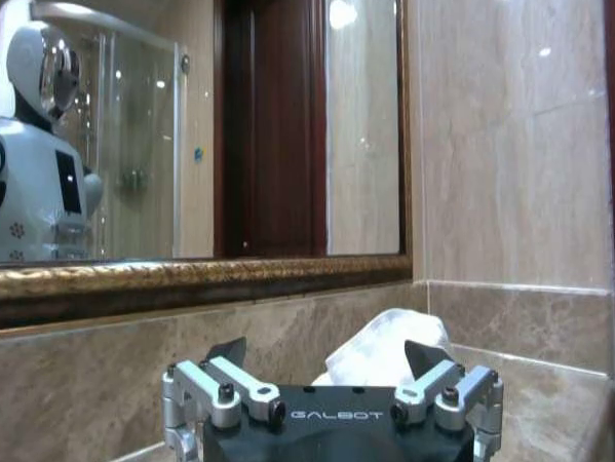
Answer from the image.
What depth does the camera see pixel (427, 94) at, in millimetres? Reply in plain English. The estimated depth of pixel (427, 94) from the camera is 937 millimetres.
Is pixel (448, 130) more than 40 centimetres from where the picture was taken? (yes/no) Yes.
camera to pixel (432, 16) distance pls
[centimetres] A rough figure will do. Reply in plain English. In this image, the depth of pixel (432, 16) is roughly 94 centimetres.
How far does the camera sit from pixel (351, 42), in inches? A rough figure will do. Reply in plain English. The estimated depth of pixel (351, 42) from the camera is 45 inches.
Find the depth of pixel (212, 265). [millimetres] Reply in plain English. The depth of pixel (212, 265) is 468 millimetres.
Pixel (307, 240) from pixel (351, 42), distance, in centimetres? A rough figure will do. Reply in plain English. Pixel (307, 240) and pixel (351, 42) sit about 56 centimetres from each other.
